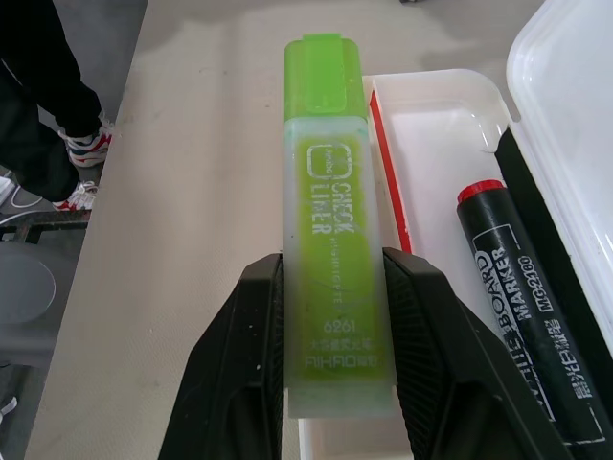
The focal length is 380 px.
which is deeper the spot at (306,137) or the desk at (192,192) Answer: Probably the desk at (192,192).
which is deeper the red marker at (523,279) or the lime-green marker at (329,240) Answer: Probably the red marker.
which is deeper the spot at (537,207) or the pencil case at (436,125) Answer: Probably the pencil case at (436,125).
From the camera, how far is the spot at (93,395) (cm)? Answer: Its depth is about 13.0 centimetres.
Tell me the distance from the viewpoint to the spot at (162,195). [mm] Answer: Around 167 millimetres.
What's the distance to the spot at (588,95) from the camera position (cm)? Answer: Looks like 12.6 centimetres.
